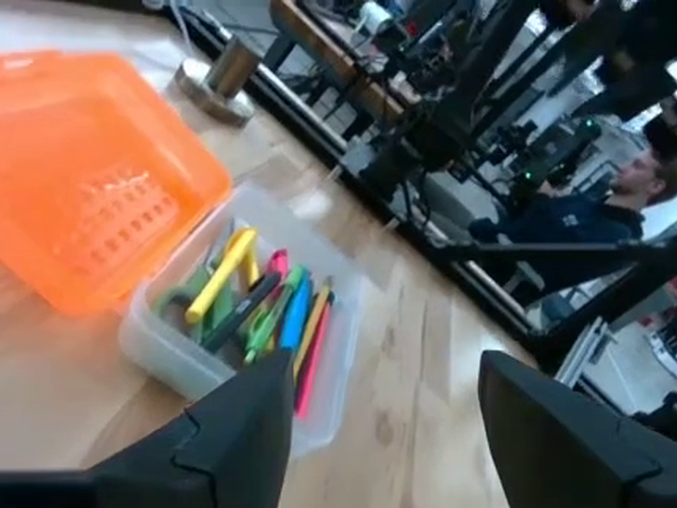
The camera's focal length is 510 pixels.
lateral delta fingertips to the box at (253, 322)
7 centimetres left
